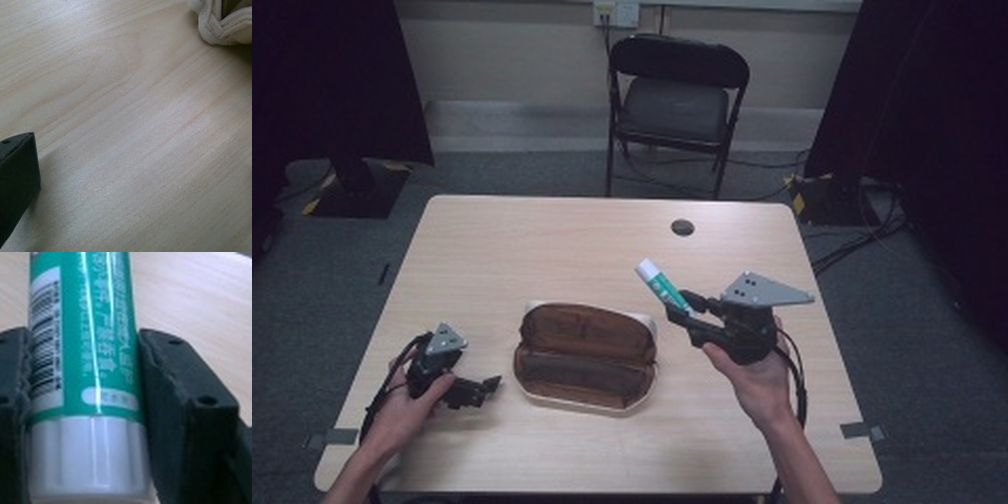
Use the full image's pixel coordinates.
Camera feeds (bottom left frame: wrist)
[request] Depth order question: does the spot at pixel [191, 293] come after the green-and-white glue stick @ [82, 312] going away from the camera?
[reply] yes
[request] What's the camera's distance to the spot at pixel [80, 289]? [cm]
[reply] about 10.7 centimetres
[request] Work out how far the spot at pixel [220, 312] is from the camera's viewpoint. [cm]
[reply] about 46.7 centimetres
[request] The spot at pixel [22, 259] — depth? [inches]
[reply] about 20.3 inches
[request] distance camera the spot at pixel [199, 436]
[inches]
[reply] about 3.1 inches
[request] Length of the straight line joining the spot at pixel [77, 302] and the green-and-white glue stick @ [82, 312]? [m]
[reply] about 0.003 metres
